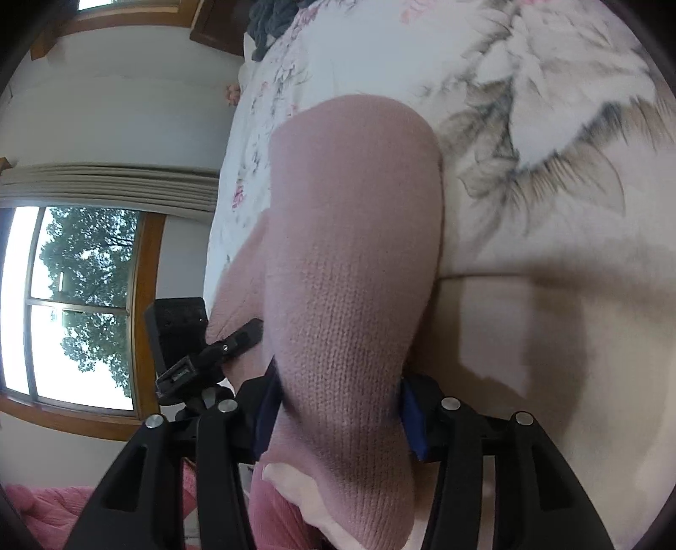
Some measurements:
depth of point [327, 436]
Report lengths in millimetres.
Answer: around 97 millimetres
Checking: how far is point [192, 113] from my camera right now (millimetres)?
Answer: around 1298 millimetres
distance camera point [306, 279]
Report lengths in millimetres.
Answer: around 102 millimetres
Distance to point [134, 405] exceeds distance to point [452, 404] by how much (millimetres)?
Answer: around 1122 millimetres
Could you tell me how far apart point [134, 405] and point [264, 412] really are (millimetres)?
Answer: around 1890 millimetres
Which is the more distant of point [264, 412] and point [420, 290]?
Answer: point [420, 290]
Checking: how far is point [306, 279] from point [452, 404] (millimetres)?
Answer: around 72 millimetres
